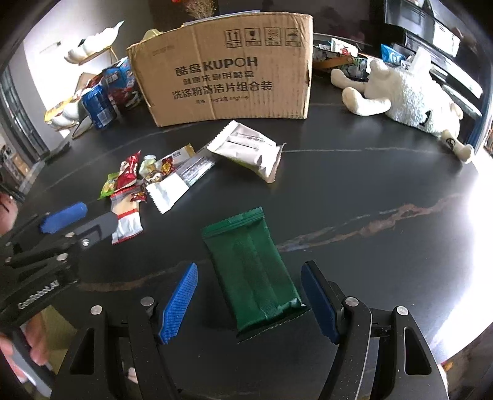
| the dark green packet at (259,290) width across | 0.047 meters. |
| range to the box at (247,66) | 0.172 meters. |
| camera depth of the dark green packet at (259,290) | 0.119 meters. |
